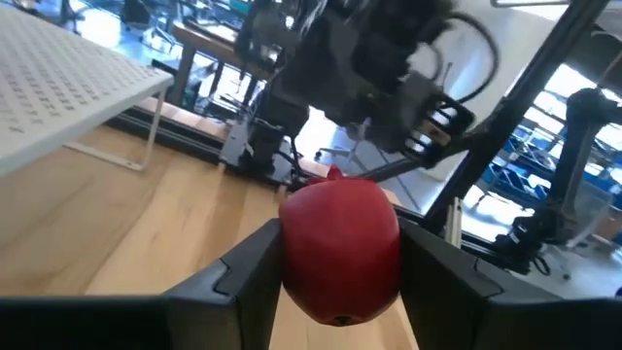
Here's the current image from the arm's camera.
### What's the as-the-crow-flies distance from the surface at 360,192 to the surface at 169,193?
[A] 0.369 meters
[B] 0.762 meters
[A]

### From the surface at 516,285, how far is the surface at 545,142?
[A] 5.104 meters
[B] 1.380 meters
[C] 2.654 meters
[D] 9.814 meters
[A]

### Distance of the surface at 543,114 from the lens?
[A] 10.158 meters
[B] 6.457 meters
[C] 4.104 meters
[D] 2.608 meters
[C]

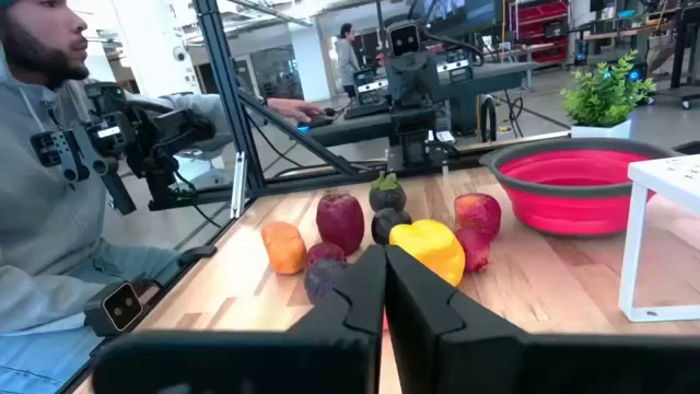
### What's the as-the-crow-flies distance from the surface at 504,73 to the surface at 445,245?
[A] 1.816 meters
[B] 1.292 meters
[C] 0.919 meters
[C]

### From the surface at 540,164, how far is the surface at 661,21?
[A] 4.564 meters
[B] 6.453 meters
[A]

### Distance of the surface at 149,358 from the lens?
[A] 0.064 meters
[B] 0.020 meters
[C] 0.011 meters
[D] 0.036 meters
[D]

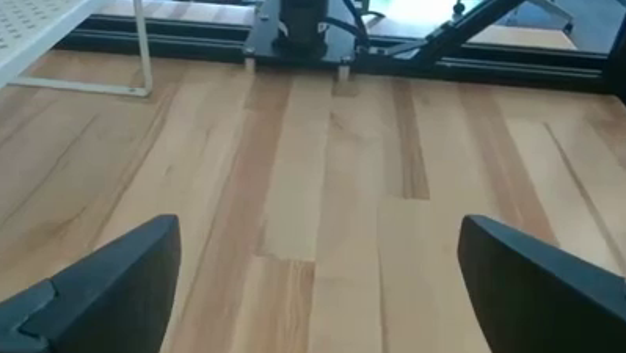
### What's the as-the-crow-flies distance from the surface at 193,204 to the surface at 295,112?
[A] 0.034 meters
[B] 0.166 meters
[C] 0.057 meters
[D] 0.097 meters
[B]

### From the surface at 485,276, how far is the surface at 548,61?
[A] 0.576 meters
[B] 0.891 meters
[A]

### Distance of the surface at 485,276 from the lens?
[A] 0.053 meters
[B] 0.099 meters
[B]

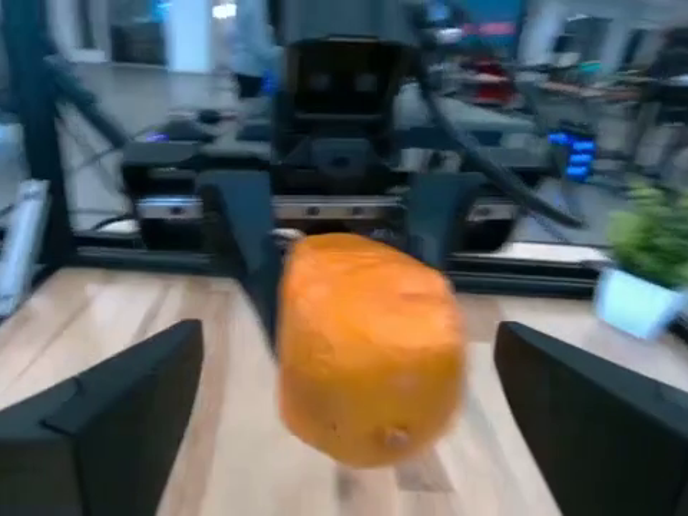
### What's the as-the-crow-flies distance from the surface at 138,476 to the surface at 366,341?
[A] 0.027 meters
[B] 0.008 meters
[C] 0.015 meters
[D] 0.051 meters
[D]

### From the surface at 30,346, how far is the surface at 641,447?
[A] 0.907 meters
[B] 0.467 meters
[B]

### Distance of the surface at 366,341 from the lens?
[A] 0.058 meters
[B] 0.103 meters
[B]

